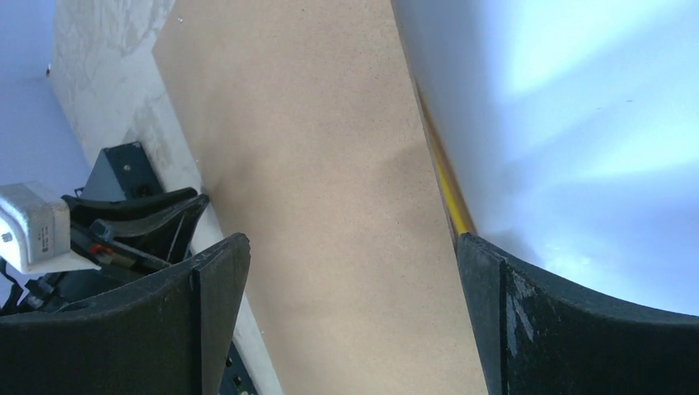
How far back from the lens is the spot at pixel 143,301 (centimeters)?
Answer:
From the viewpoint of this photo, the spot at pixel 143,301 is 7.8 cm away.
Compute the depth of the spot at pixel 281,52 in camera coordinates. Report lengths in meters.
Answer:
Relative to the camera, the spot at pixel 281,52 sits at a depth of 0.233 m.
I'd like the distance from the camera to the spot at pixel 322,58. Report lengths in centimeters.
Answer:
Looking through the camera, the spot at pixel 322,58 is about 21.3 cm away.
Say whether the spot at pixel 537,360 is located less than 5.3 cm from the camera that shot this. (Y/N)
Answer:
N
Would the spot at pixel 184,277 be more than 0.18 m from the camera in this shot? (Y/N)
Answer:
N
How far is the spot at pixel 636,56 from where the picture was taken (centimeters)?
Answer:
Along the camera's viewing axis, the spot at pixel 636,56 is 12.3 cm out.
